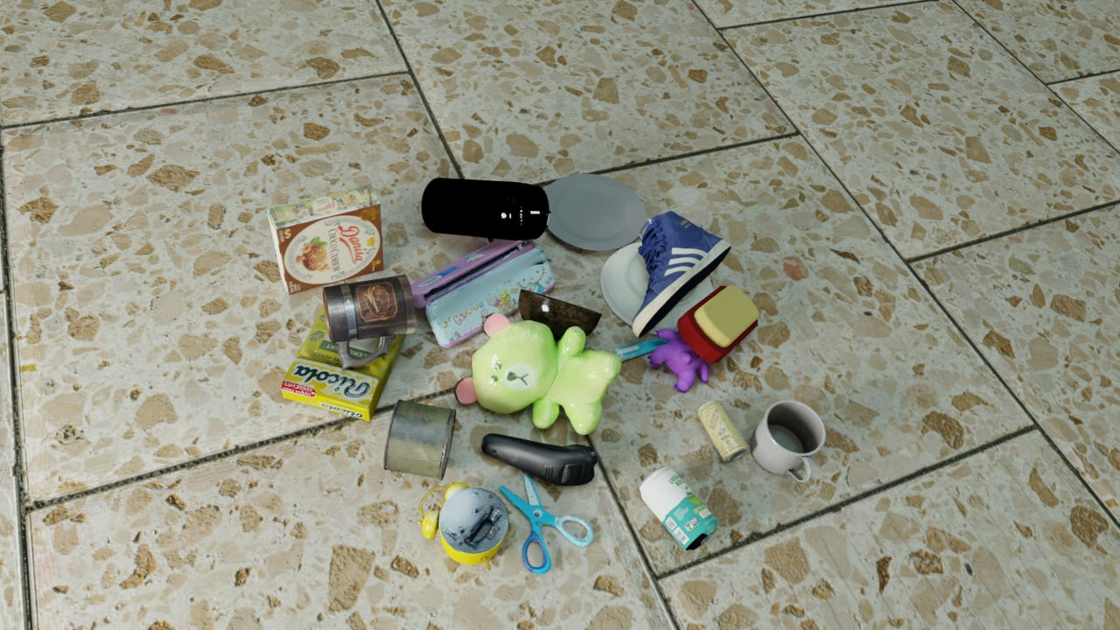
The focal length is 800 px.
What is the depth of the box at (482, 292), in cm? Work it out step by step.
Edge pixels: (431, 329), (550, 266)
True span ≈ 20.0 cm
Apparent span = √((550 - 431)² + (329 - 266)²) = 135 px
Distance = focal length × true span / apparent span = 800 × 20.0 / 135 = 118.5 cm
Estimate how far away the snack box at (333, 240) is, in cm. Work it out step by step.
Edge pixels: (276, 252), (380, 227)
True span ≈ 15.1 cm
Apparent span = √((380 - 276)² + (252 - 227)²) = 107 px
Distance = focal length × true span / apparent span = 800 × 15.1 / 107 = 112.9 cm
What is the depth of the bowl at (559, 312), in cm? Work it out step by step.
Edge pixels: (518, 302), (596, 327)
True span ≈ 11.6 cm
Apparent span = √((596 - 518)² + (327 - 302)²) = 82 px
Distance = focal length × true span / apparent span = 800 × 11.6 / 82 = 113.2 cm
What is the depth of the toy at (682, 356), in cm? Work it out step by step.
Edge pixels: (657, 330), (706, 382)
True span ≈ 10.3 cm
Apparent span = √((706 - 657)² + (382 - 330)²) = 71 px
Distance = focal length × true span / apparent span = 800 × 10.3 / 71 = 116.1 cm
